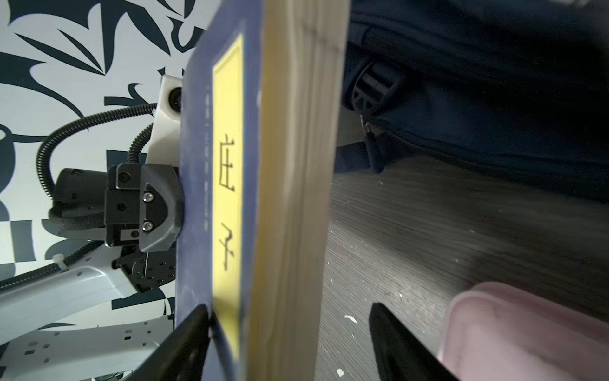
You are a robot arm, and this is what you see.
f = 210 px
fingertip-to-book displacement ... 9 millimetres left / 86 millimetres up / 6 millimetres back
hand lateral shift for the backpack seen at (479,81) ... 83 millimetres right
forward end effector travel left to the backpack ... 46 millimetres
